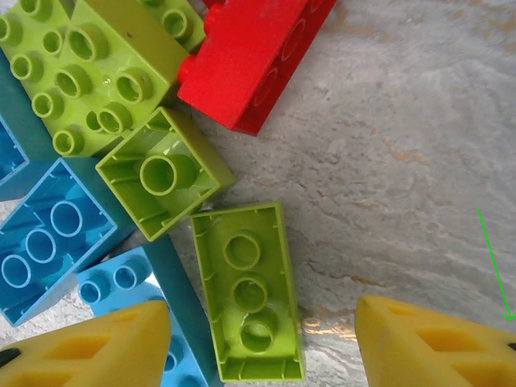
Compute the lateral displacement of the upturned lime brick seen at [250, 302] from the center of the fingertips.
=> Left by 0.4 centimetres.
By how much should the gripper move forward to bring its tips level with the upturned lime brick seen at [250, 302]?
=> About 1.8 centimetres.
